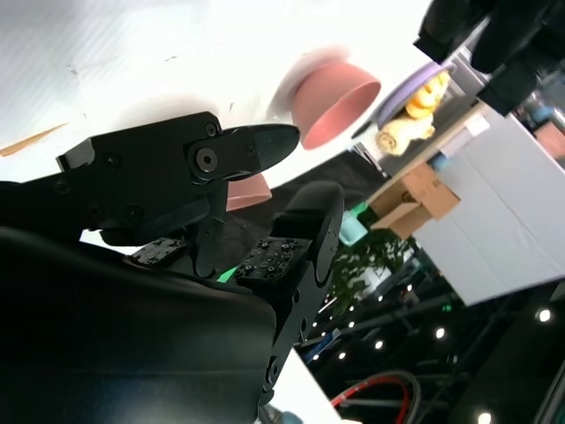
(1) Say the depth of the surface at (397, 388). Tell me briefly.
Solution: Close to 5.1 m.
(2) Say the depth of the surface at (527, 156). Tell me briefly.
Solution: Close to 1.8 m.
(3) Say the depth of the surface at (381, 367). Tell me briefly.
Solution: Close to 5.7 m.
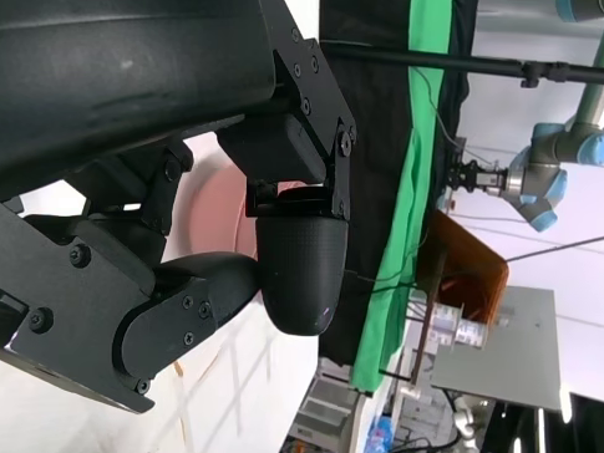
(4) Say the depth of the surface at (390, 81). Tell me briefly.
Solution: Close to 0.9 m.
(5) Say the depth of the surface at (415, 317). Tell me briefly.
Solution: Close to 1.4 m.
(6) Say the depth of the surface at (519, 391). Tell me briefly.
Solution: Close to 1.4 m.
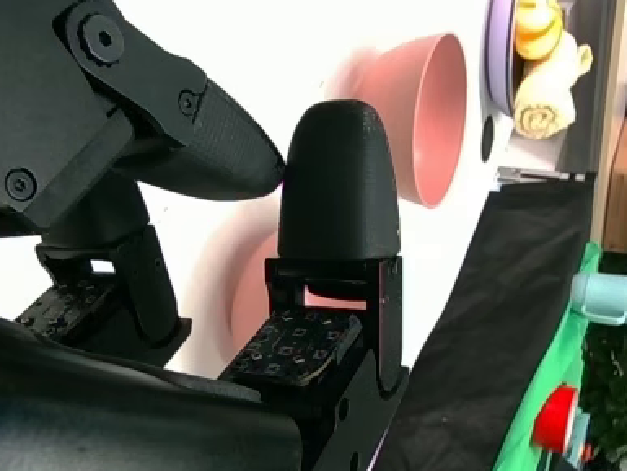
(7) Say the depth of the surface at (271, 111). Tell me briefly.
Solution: Close to 0.4 m.
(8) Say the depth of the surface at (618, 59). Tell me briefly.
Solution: Close to 1.7 m.
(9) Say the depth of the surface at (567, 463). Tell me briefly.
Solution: Close to 1.2 m.
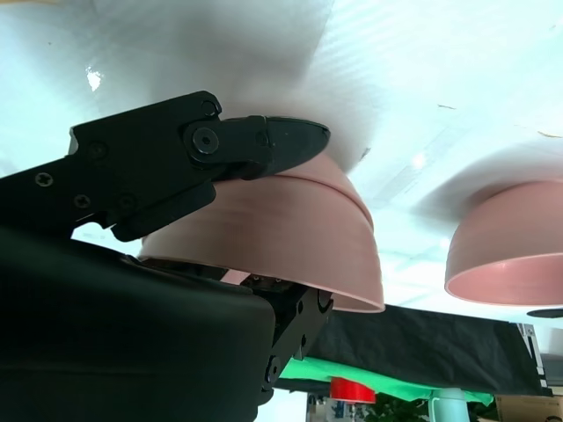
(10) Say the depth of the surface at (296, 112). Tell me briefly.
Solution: Close to 0.2 m.
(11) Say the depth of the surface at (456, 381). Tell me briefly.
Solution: Close to 0.7 m.
